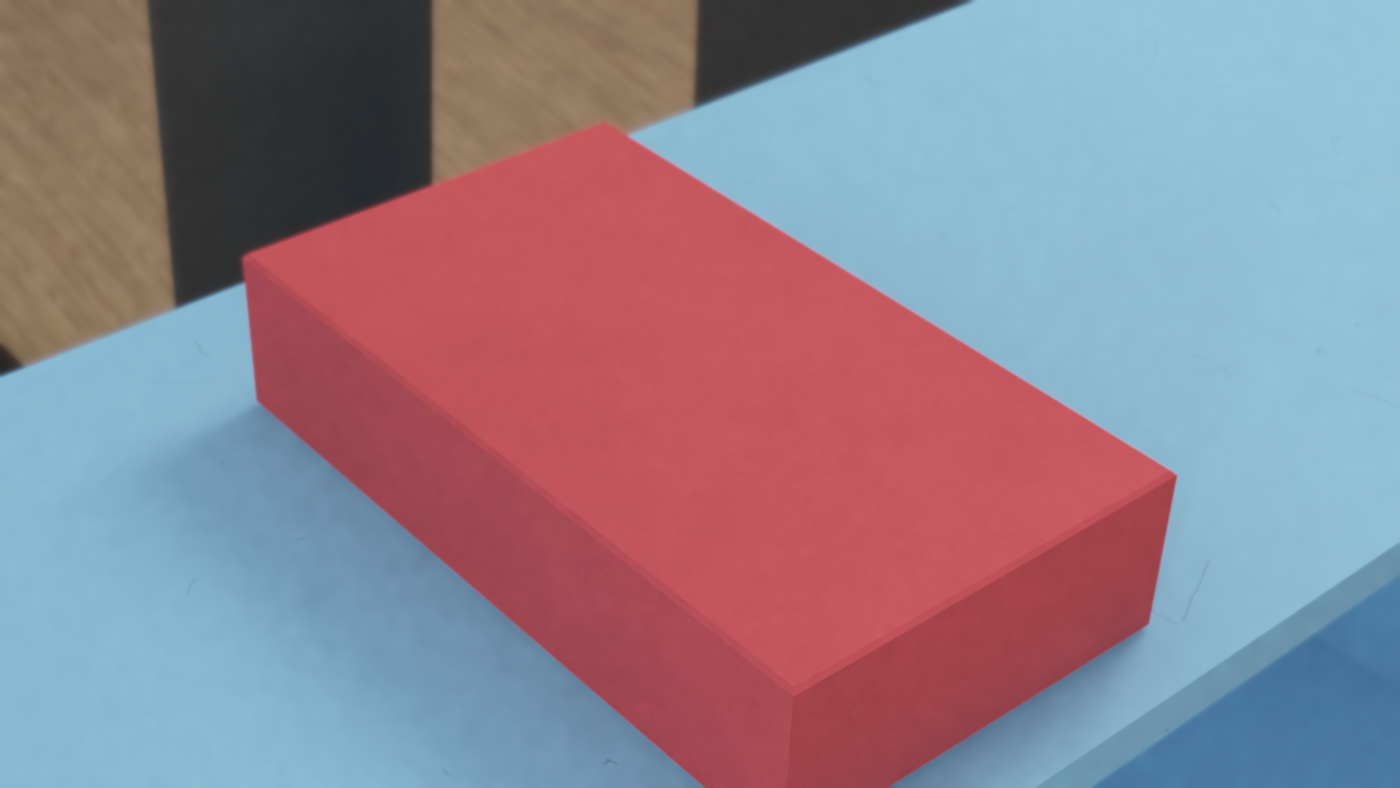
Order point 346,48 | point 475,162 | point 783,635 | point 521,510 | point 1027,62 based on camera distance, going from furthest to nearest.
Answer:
point 475,162 → point 346,48 → point 1027,62 → point 521,510 → point 783,635

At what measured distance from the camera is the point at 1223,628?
0.378 meters

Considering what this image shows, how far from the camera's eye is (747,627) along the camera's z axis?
32.5 cm

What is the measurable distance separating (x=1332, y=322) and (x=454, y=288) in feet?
0.584

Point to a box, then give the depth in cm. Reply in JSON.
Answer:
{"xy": [708, 462], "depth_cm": 35.7}

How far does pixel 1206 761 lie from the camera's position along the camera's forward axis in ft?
2.137

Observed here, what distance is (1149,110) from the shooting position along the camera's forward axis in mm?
525

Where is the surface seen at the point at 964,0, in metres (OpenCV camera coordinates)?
(0.112, -0.167, 0.974)

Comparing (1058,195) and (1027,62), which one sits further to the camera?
(1027,62)

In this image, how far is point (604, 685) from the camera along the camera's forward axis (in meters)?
0.356

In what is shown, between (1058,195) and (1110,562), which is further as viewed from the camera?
(1058,195)

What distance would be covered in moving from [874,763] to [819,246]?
15.8cm

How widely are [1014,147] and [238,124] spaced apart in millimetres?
257

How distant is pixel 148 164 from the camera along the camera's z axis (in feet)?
8.891

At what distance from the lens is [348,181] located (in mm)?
681

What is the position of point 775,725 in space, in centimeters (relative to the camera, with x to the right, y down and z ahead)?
(1.1, 4.6, 32.1)

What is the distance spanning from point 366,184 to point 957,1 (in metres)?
0.374

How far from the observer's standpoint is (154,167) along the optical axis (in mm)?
2705
